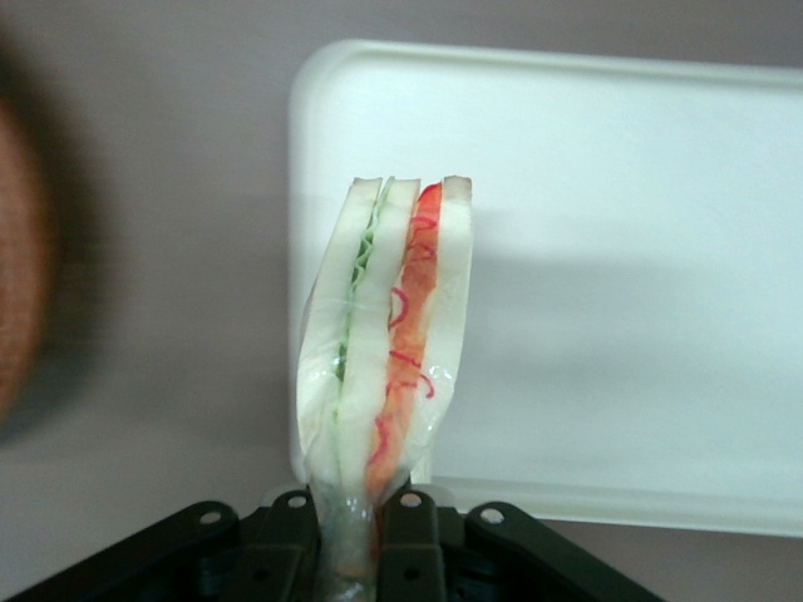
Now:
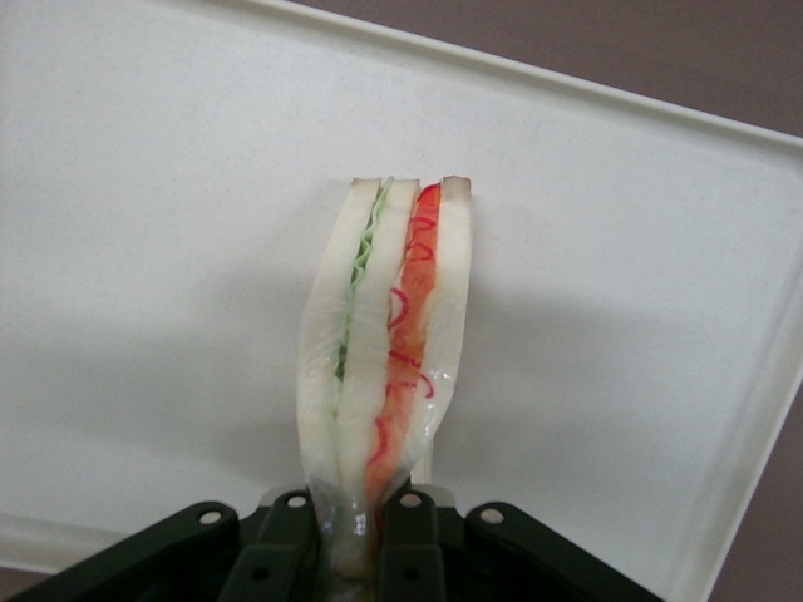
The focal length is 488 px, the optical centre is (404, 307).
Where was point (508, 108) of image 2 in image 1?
[726, 104]
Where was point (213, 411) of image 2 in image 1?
[499, 375]
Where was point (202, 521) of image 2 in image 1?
on the gripper
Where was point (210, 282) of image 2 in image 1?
[494, 276]
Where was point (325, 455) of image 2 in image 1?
moved
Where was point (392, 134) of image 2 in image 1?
[631, 141]
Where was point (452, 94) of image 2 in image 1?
[679, 102]
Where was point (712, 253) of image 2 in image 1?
out of view
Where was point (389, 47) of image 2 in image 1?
[628, 73]
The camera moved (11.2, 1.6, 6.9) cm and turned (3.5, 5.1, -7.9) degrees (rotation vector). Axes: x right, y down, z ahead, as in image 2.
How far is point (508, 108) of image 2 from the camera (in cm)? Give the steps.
In image 1: (726, 104)
Lens distortion: small
Without the rotation = (726, 104) rotated by (-3.5, -5.1, 7.9) degrees = (682, 187)
Disparity in x = 682 − 508 = 174 px
Pixels from centre = 682 − 404 = 278 px
Depth = (focal length × move right − pixels from centre × move ahead) ÷ disparity = (488 × 11.2 − 278 × 6.9) ÷ 174 = (5465.6 − 1918.2) ÷ 174 = 3547.4 ÷ 174 = 20.4 cm
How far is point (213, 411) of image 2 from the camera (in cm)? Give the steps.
In image 1: (499, 375)
Lens distortion: small
Without the rotation = (499, 375) rotated by (-3.5, -5.1, 7.9) degrees = (443, 414)
Disparity in x = 443 − 213 = 230 px
Pixels from centre = 443 − 404 = 39 px
Depth = (focal length × move right − pixels from centre × move ahead) ÷ disparity = (488 × 11.2 − 39 × 6.9) ÷ 230 = (5465.6 − 269.1) ÷ 230 = 5196.5 ÷ 230 = 22.6 cm
